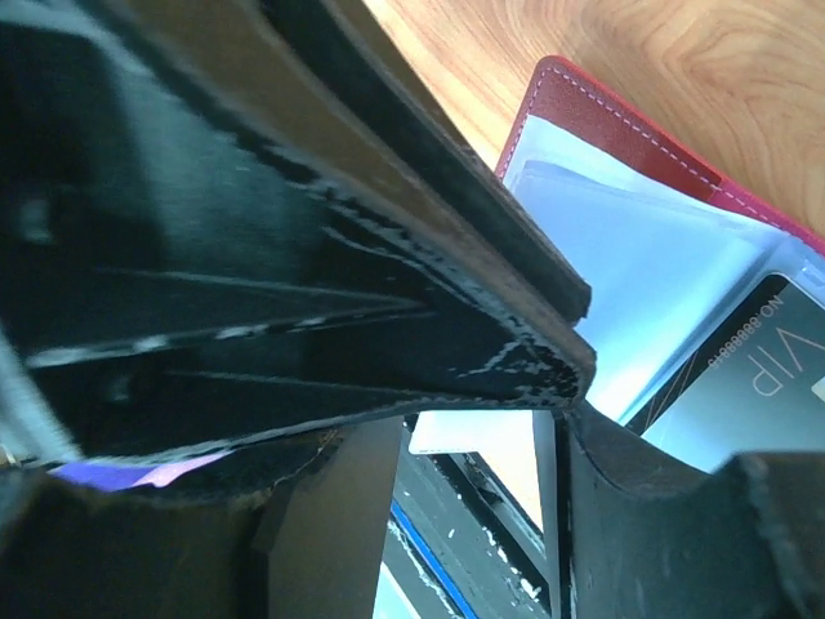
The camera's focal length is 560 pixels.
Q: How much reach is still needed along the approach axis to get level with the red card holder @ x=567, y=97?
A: 55 mm
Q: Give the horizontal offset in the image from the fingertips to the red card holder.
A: Right 27 mm
